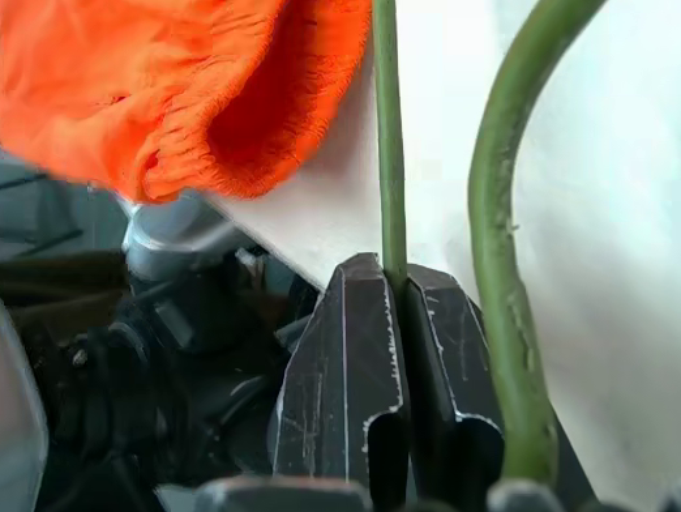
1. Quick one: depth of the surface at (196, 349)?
30.9 centimetres
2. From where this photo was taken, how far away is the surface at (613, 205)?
11.6 centimetres
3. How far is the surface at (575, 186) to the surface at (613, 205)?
1.0 centimetres
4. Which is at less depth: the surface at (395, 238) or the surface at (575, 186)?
The surface at (395, 238)
